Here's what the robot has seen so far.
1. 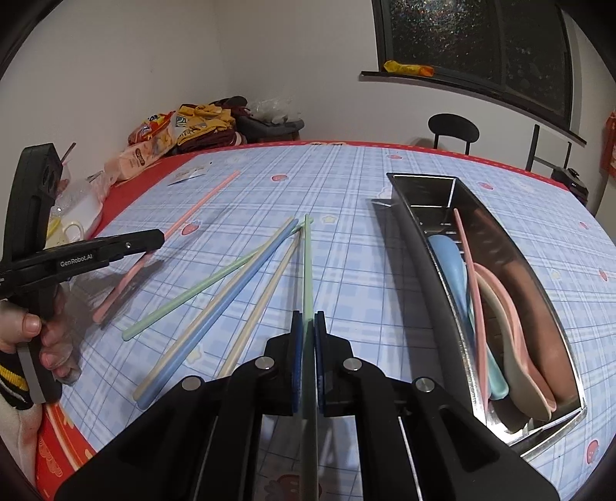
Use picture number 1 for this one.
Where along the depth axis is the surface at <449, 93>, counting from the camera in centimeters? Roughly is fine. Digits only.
80
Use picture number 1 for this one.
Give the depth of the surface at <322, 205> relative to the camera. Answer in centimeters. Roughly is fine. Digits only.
28
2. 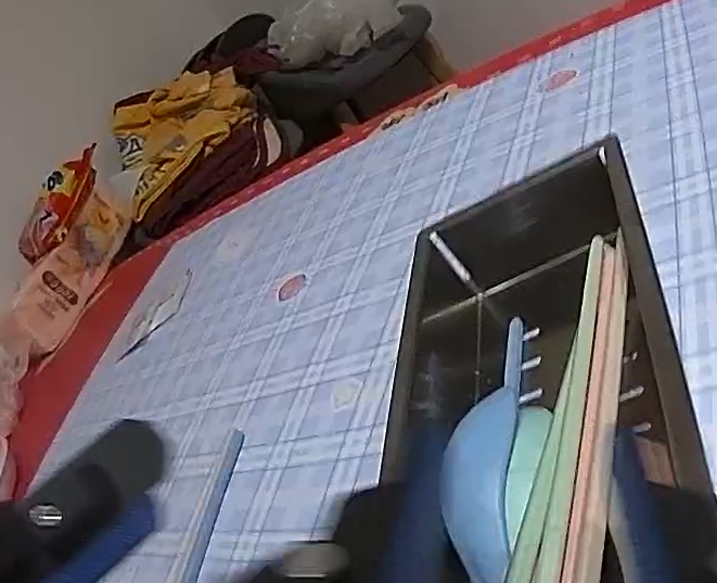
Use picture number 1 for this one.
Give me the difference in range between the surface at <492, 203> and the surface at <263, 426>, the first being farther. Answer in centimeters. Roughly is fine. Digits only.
15
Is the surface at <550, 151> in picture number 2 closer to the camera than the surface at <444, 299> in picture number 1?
nope
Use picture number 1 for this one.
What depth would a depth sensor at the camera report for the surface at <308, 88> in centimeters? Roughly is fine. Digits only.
99
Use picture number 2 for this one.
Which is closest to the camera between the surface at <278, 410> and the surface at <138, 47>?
surface at <278, 410>
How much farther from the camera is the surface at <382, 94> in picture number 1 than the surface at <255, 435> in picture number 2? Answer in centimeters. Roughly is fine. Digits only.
58
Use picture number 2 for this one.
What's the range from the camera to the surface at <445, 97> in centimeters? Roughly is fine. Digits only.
53
